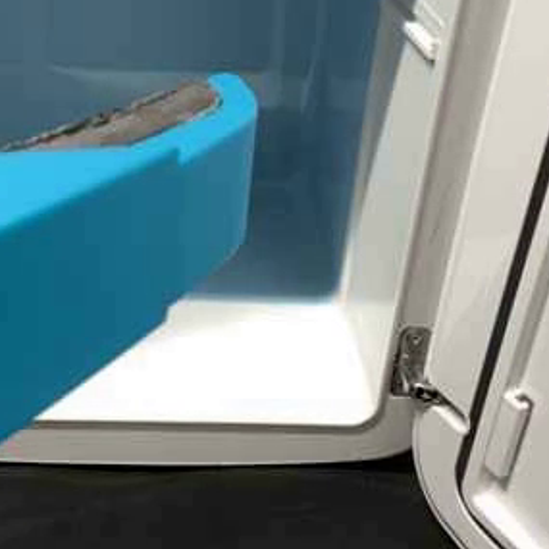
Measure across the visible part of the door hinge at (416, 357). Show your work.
Physical span ≈ 2.7 cm
Edge pixels: (416, 328), (416, 399)
Span in the image = 399 − 328 = 71 px
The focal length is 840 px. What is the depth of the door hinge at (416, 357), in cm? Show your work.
Depth = focal length × physical span / span in the image = 840 × 2.7 / 71 = 31.9 cm
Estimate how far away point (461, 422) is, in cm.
30.9
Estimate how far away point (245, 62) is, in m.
0.48
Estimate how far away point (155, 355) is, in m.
0.38
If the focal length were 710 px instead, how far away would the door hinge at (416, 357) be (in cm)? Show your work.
Depth = focal length × physical span / span in the image = 710 × 2.7 / 71 = 27.0 cm
